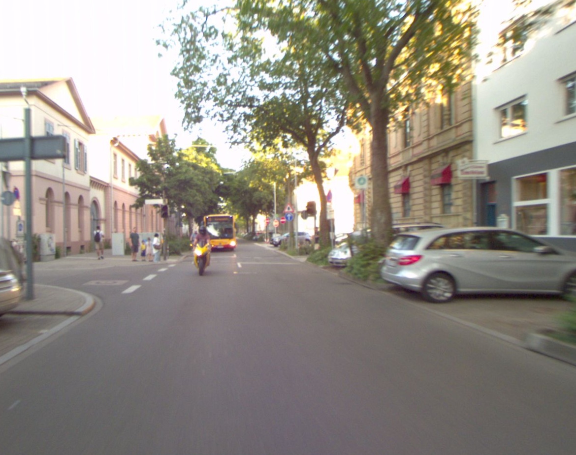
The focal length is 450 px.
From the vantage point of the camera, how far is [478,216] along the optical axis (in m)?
20.4

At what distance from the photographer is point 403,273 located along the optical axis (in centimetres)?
1005

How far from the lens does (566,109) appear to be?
15928 millimetres

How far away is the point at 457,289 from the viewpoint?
32.5ft

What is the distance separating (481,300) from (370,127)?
19.4 ft

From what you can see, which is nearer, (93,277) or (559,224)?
(93,277)

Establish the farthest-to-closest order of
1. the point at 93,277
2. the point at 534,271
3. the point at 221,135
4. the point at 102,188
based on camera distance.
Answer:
the point at 102,188, the point at 221,135, the point at 93,277, the point at 534,271

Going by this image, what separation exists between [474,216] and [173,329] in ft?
53.9

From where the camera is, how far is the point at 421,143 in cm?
2567

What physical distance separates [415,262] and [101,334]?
6.42 metres

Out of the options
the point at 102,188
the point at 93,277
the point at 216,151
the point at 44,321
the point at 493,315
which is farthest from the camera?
the point at 216,151

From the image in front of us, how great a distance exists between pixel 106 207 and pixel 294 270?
73.8 feet

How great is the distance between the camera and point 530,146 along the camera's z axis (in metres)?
17.3

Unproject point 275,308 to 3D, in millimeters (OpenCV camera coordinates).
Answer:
(-363, 1707, 9561)

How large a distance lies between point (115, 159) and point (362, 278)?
31.1 metres

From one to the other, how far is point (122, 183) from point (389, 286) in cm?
3413

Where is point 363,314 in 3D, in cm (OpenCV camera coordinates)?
(135, 170, 920)

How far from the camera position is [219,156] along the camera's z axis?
6910cm

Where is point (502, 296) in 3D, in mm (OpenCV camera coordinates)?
(4131, 1397, 9970)

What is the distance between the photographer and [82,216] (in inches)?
1117

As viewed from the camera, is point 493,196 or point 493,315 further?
point 493,196

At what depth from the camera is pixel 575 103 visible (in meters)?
16.1

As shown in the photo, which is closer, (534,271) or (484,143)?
(534,271)
